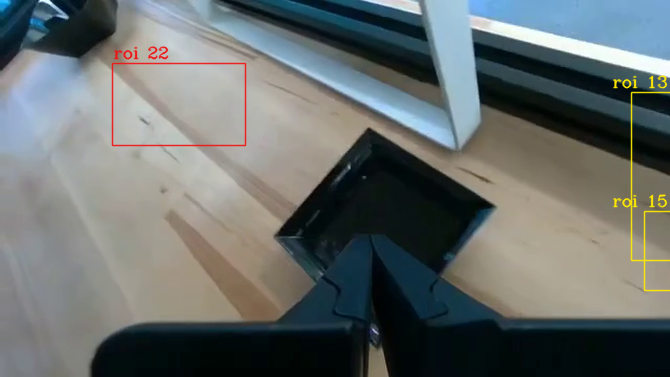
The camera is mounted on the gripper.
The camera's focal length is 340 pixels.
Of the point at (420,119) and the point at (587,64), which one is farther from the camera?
point at (420,119)

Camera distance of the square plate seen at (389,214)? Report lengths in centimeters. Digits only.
14.5

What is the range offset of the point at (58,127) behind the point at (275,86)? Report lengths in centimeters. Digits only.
8.8

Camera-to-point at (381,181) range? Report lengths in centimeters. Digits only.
15.2

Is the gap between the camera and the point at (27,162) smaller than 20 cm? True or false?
False.

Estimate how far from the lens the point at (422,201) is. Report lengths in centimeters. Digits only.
14.2

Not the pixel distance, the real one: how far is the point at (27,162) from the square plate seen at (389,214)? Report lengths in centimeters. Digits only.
33.0

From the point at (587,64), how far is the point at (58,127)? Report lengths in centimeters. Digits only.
38.4

